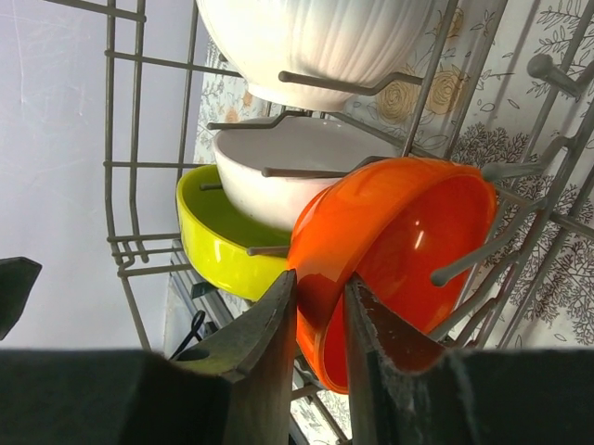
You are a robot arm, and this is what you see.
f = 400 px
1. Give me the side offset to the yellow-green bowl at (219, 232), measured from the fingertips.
Left by 5.2 cm.
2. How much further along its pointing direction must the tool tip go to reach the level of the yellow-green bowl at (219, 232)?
4.9 cm.
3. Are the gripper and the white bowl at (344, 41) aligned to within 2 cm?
No.
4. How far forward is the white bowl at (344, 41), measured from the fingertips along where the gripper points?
7.7 cm.
